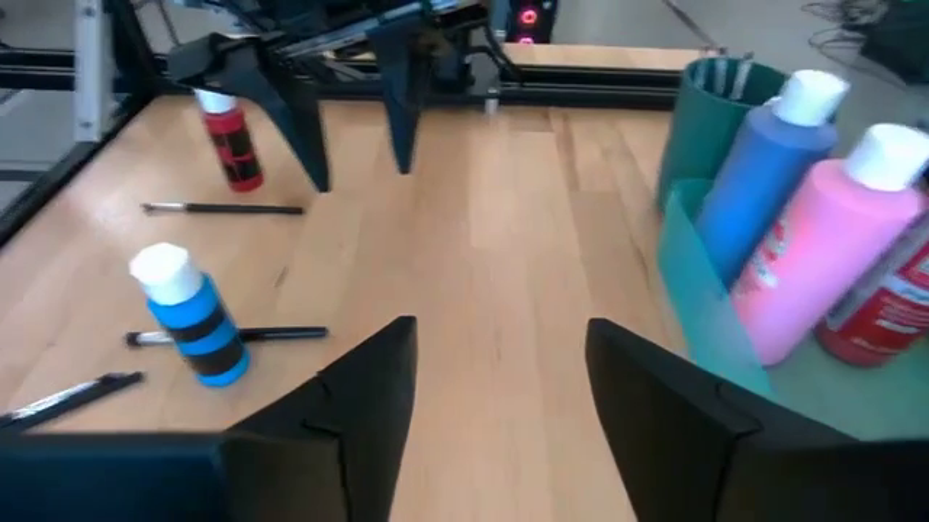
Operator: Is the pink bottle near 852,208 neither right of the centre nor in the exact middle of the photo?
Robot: No.
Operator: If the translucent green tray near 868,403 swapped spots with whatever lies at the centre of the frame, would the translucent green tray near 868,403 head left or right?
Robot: Left.
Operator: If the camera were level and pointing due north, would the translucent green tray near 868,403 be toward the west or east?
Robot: East.
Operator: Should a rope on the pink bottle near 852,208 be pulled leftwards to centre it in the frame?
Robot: Yes.
